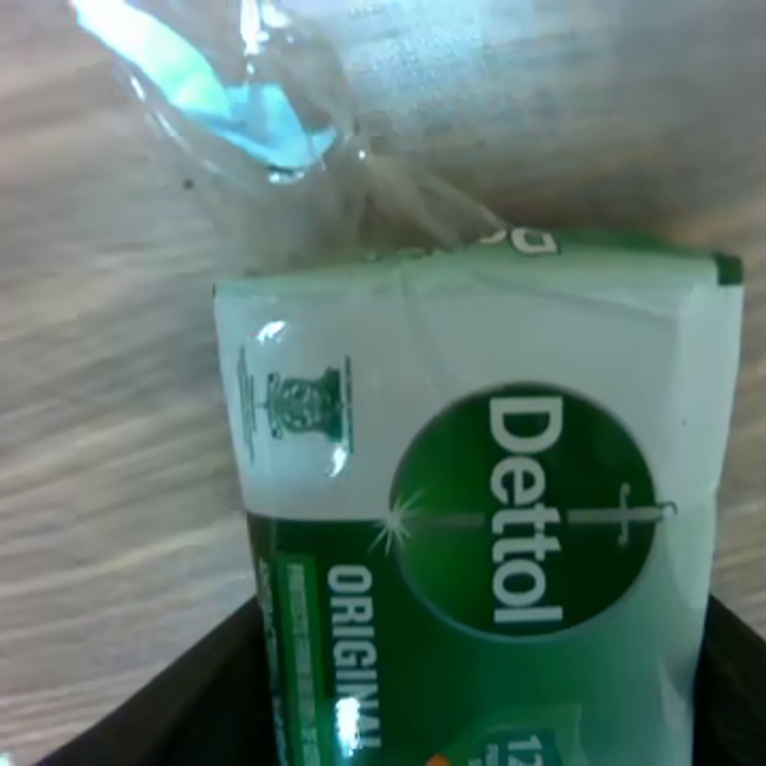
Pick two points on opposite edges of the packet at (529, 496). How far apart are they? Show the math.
Physical size ≈ 4.8 cm
Opposite edges: (245, 496), (713, 496)
Size in the image = 713 - 245 = 468 px
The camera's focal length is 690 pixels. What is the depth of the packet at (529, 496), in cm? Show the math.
Depth = focal length × physical size / size in the image = 690 × 4.8 / 468 = 7.1 cm
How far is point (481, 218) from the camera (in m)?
0.099
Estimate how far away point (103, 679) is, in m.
0.119
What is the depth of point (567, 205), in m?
0.099
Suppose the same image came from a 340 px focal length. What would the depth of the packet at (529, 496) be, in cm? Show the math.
Depth = focal length × physical size / size in the image = 340 × 4.8 / 468 = 3.5 cm
